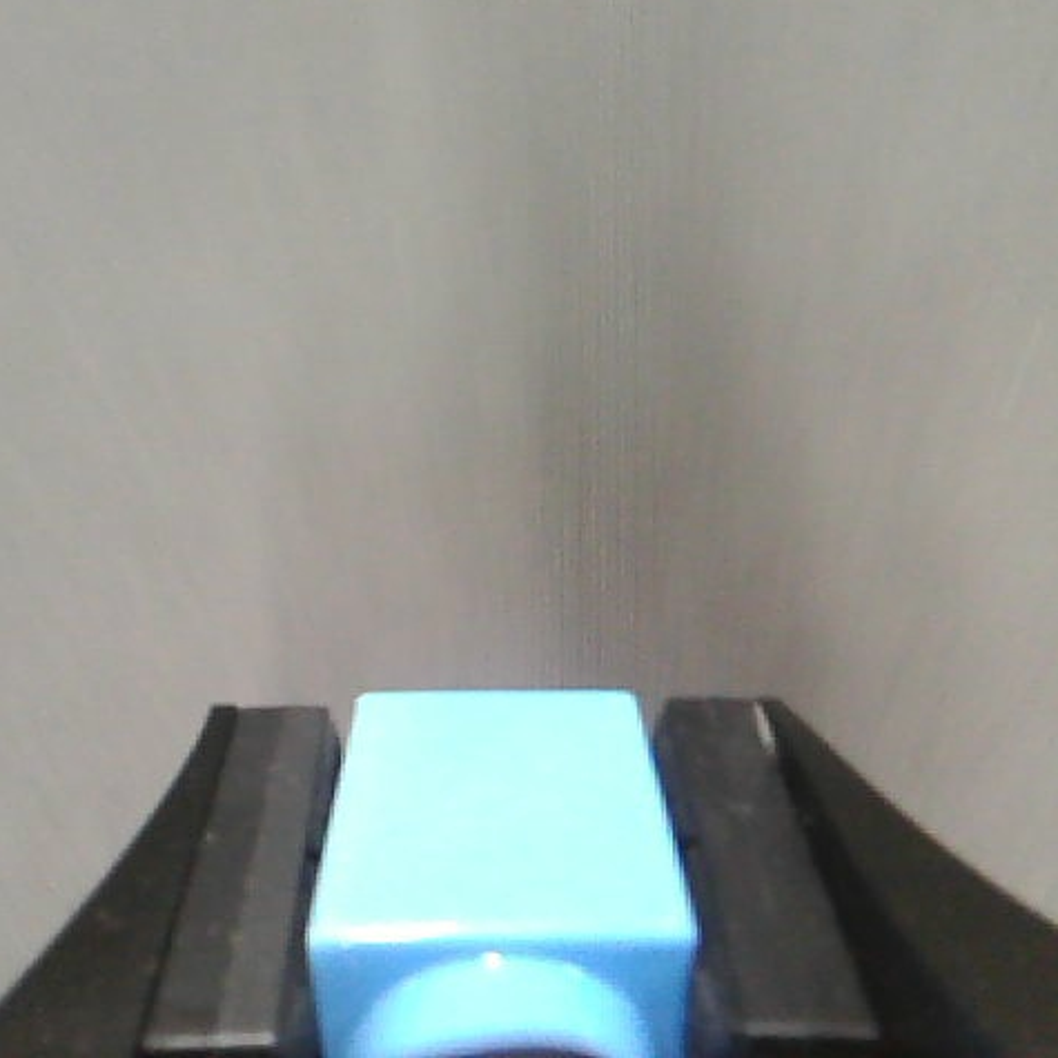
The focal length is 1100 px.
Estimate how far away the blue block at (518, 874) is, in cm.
8.4
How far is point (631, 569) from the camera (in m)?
0.282
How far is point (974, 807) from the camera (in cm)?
26.1
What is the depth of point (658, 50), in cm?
31.3
